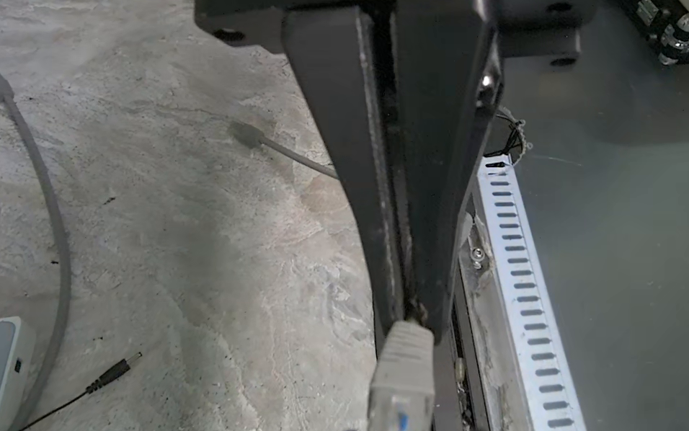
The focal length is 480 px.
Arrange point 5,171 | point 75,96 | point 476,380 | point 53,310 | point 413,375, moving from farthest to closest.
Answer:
1. point 75,96
2. point 5,171
3. point 53,310
4. point 476,380
5. point 413,375

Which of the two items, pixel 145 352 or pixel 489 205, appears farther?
pixel 489 205

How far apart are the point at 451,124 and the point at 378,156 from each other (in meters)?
0.019

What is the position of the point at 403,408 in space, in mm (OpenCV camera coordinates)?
(12, 34, 95)

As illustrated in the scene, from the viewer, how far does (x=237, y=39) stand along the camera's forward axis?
0.436 feet

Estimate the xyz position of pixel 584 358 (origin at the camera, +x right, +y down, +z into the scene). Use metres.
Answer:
(0.186, 0.103, 0.362)

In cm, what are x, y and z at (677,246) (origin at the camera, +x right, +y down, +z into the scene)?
(30.5, 2.8, 40.9)

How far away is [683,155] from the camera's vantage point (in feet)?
1.524

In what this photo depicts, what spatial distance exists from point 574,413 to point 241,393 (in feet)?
0.775

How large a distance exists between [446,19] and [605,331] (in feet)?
1.167

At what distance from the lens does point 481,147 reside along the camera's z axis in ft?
0.369

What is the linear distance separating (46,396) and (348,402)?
7.88 inches

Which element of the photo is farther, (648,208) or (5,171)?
(5,171)

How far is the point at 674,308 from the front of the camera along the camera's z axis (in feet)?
1.246

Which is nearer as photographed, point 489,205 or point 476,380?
point 476,380

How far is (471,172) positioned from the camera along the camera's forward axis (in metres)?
0.111

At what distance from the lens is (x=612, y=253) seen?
16.01 inches

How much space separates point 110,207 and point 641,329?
1.477 feet

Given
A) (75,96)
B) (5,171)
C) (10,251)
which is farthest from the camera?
(75,96)

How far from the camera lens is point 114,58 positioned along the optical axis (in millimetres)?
539

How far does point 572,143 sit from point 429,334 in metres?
0.427

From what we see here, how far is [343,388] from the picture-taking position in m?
0.361

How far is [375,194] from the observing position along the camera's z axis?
0.115m
